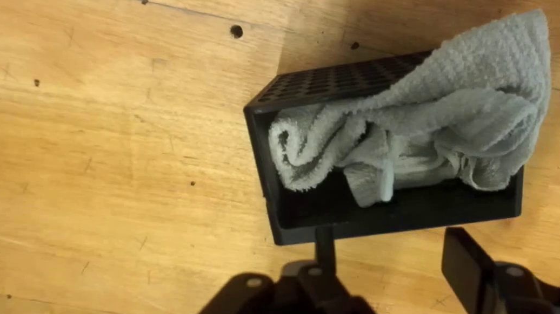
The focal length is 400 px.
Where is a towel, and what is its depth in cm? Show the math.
Position in the image: (447, 127)
Opposite edges: (296, 190), (550, 81)
Apparent size = sqrt((550 - 296)^2 + (190 - 81)^2) = 276 px
True size ≈ 13.5 cm
Depth = focal length * true size / apparent size = 400 * 13.5 / 276 = 19.6 cm
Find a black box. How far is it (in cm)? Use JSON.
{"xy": [445, 204], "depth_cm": 21.4}
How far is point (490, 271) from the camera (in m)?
0.129
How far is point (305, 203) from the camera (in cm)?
23.2
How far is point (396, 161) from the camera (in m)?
0.211
